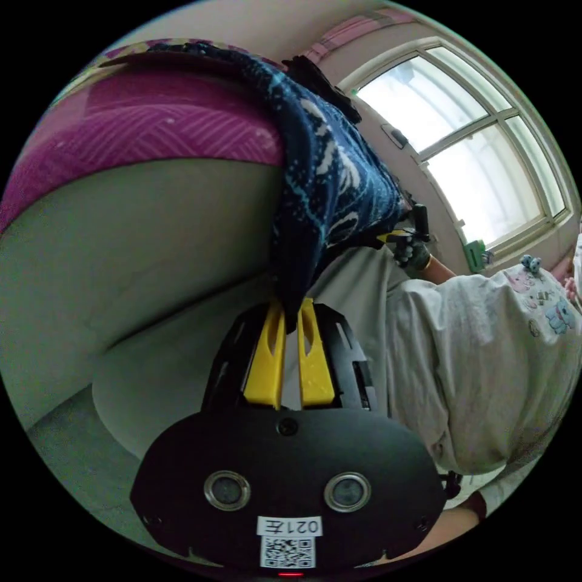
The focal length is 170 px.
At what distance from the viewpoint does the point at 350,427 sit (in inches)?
1.75

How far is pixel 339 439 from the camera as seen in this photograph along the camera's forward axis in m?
0.041

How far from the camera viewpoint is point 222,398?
0.058m

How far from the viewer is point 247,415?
0.158 ft

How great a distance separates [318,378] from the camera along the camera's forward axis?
6.8 centimetres

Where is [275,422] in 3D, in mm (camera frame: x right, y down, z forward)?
(-6, 41, 47)

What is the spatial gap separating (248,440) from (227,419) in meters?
0.010

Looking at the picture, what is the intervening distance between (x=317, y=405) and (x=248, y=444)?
0.031 metres

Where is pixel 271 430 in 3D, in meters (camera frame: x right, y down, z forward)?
(-0.008, 0.043, 0.044)

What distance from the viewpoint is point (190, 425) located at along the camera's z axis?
0.043m

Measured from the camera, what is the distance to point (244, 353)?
0.255 ft

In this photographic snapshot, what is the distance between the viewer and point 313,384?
0.215ft

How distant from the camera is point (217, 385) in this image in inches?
2.47

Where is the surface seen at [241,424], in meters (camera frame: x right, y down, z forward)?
(-0.018, 0.042, 0.045)
